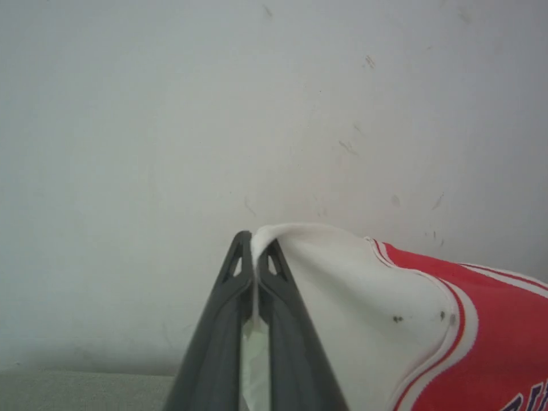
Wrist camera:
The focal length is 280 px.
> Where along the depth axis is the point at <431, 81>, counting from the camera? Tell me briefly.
Its depth is about 32.2cm.
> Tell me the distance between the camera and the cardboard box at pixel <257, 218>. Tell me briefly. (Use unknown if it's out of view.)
unknown
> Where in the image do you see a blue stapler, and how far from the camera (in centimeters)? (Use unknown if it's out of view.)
unknown
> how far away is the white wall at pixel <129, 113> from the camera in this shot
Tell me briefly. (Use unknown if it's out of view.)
Looks like 31.7cm.
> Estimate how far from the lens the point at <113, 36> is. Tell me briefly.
The camera is 28.2cm from the point at <113, 36>.
